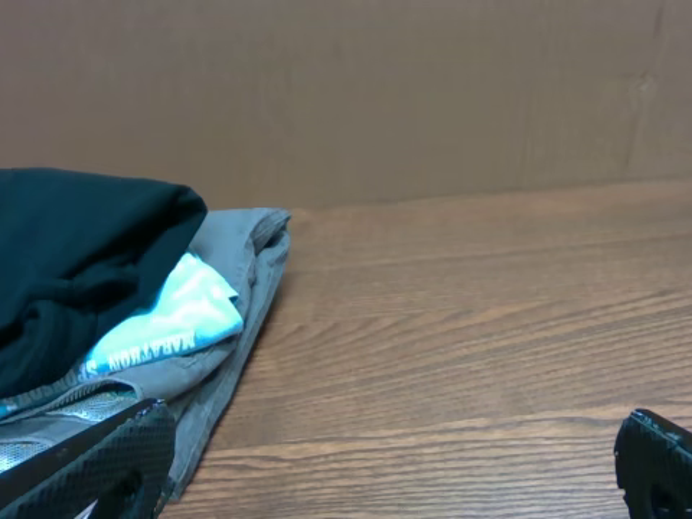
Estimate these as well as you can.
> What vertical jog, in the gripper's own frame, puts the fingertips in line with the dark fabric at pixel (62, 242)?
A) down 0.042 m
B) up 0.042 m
A
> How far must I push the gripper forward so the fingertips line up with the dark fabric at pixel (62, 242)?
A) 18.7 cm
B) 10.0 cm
A
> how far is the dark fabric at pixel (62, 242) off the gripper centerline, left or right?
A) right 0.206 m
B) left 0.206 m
B
